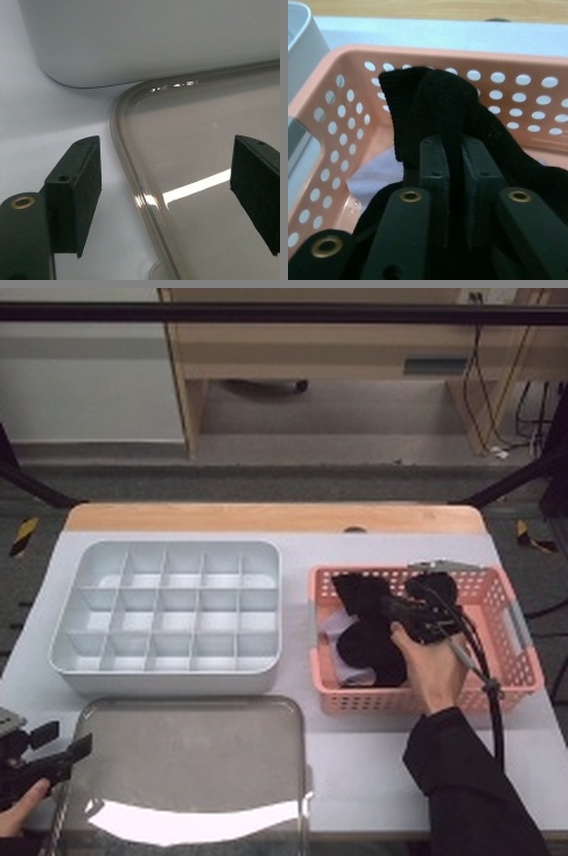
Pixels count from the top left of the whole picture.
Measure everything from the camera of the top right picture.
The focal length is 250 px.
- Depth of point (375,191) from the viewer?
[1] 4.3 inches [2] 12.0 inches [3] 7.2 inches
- 3
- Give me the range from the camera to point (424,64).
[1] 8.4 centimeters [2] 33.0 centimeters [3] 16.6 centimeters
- 3
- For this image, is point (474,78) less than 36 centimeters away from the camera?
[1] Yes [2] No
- 1
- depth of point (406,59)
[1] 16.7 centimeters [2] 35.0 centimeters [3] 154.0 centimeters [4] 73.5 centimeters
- 1
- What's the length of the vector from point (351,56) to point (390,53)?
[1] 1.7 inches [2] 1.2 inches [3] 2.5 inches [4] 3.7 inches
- 2
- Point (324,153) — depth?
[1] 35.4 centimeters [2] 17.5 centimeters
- 2
